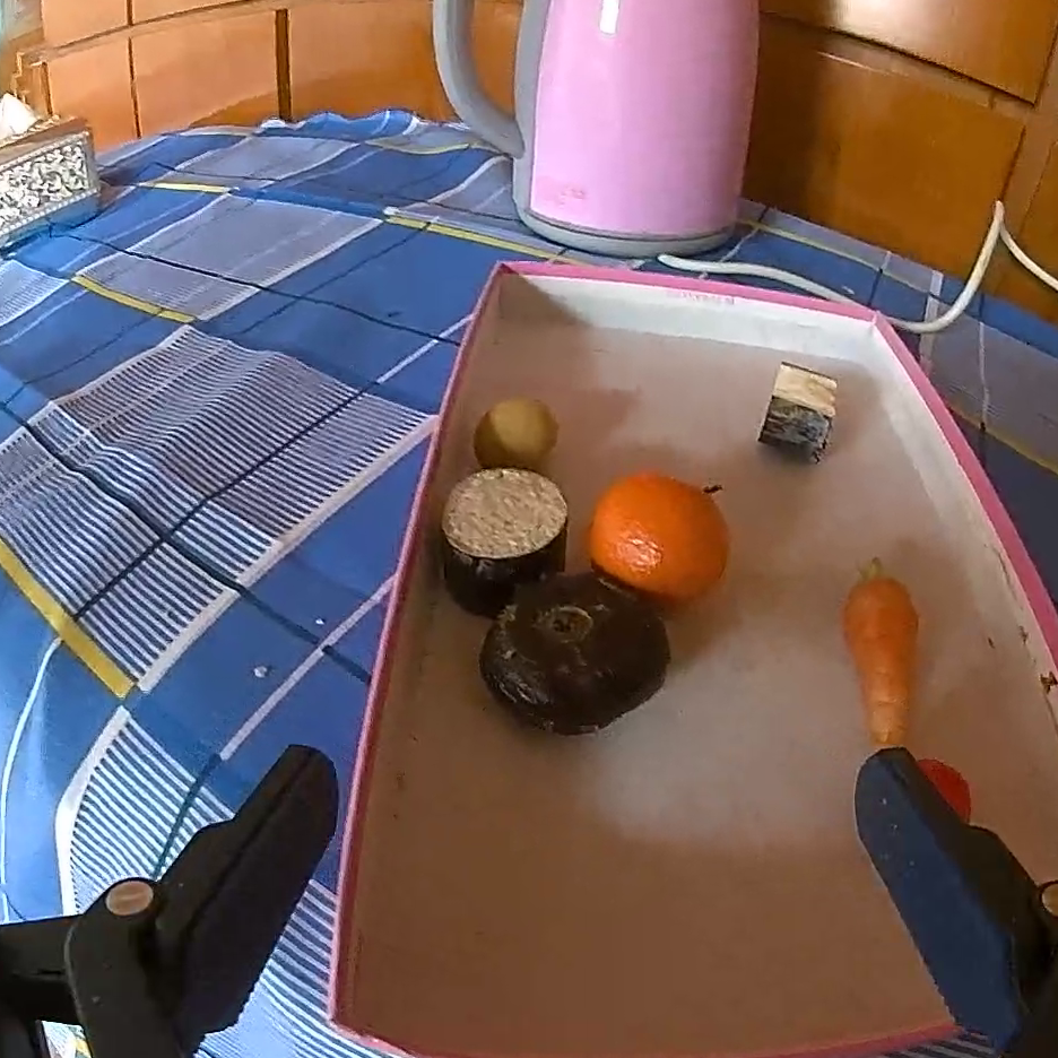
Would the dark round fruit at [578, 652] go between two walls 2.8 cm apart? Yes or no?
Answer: No.
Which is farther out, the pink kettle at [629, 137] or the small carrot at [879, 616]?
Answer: The pink kettle.
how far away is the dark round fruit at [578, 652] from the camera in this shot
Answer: 15.9 cm.
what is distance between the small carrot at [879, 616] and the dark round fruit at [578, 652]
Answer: 8.9 cm.
